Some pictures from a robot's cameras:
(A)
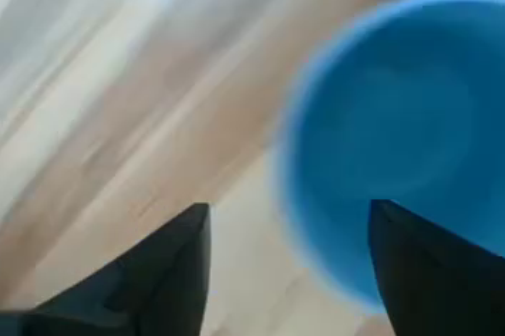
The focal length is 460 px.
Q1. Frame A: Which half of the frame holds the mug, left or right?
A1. right

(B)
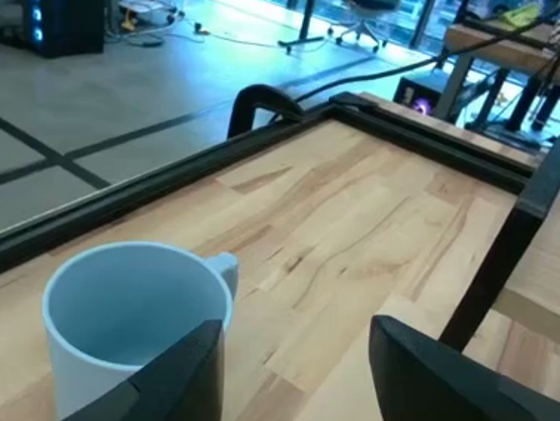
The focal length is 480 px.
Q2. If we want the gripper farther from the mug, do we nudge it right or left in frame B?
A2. right

